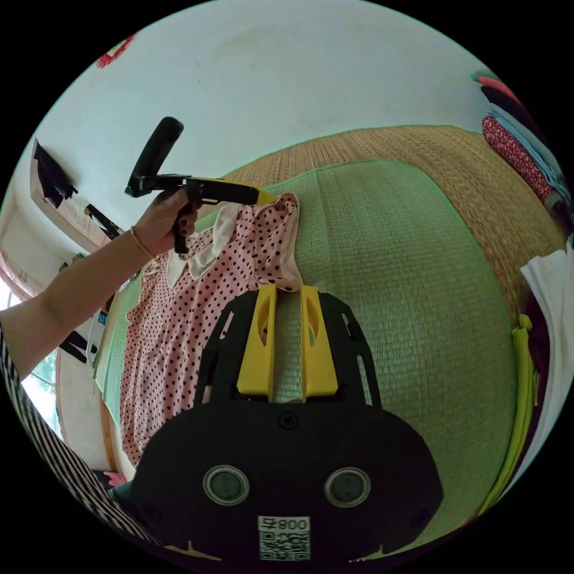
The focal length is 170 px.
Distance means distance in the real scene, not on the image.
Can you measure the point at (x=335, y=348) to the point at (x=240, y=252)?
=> They're about 28.0 centimetres apart.
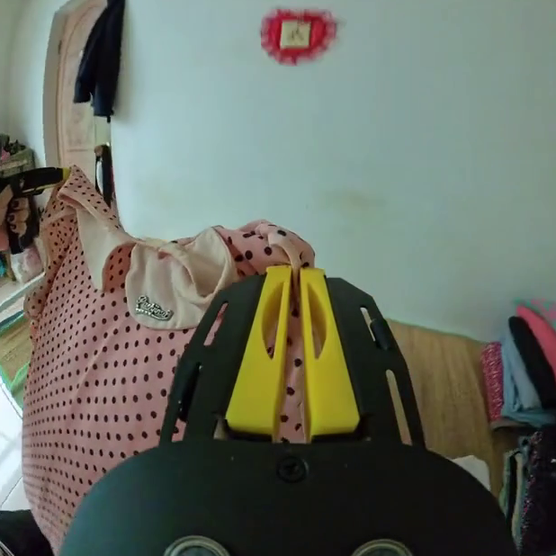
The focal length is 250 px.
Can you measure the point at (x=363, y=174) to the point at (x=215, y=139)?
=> They're about 77.2 centimetres apart.
